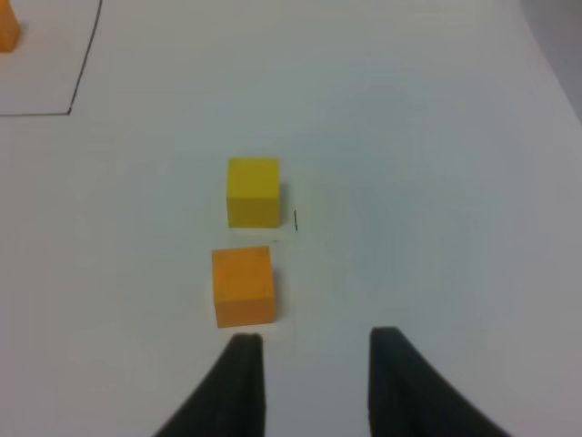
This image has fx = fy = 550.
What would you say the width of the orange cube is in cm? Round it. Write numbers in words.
Four centimetres
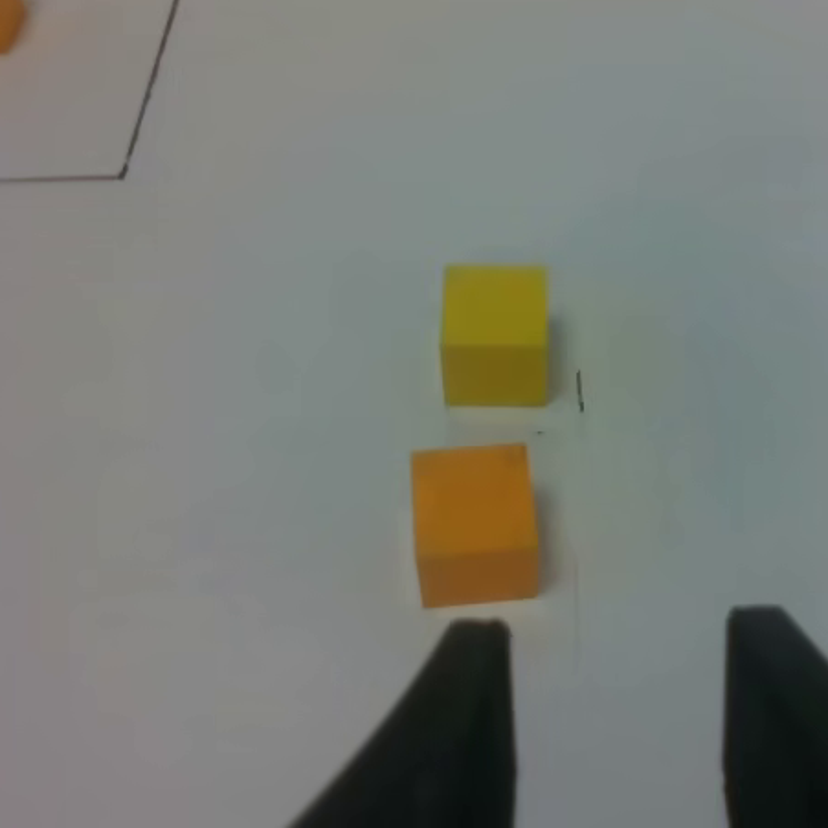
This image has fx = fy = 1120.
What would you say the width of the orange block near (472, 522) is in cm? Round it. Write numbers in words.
Four centimetres
